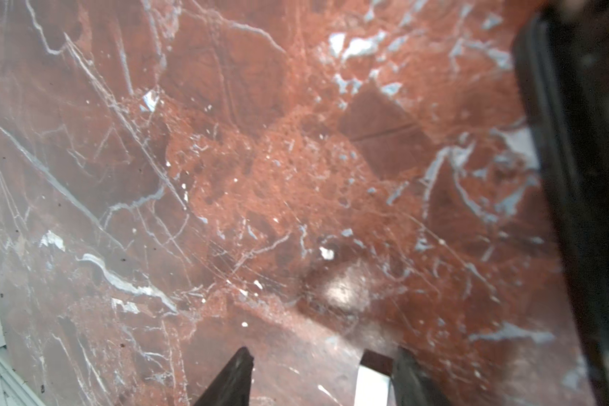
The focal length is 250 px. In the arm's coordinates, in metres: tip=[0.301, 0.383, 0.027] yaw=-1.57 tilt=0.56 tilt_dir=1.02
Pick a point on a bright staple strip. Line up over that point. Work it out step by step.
Bright staple strip: at (372, 396)
Going straight down, the gripper lands at: (332, 335)
Error right in the picture ≈ 0.018 m
Error up in the picture ≈ -0.021 m
Picture right, in the arm's axes = (cos(yaw), sin(yaw)) = (cos(-1.57), sin(-1.57)) = (0.001, -1.000)
Picture up, in the arm's axes = (-sin(yaw), cos(yaw)) = (1.000, 0.001)
Move = error right * picture right + error up * picture up = 0.018 * (0.001, -1.000) + (-0.021) * (1.000, 0.001) = (-0.021, -0.018) m
New position = tip + move = (0.301, 0.383) + (-0.021, -0.018) = (0.280, 0.365) m
Distance to move = sqrt((-0.021)^2 + (-0.018)^2) = 0.028 m
Lined up before the move (within 0.02 m)? 0.028 >= 0.02, so no
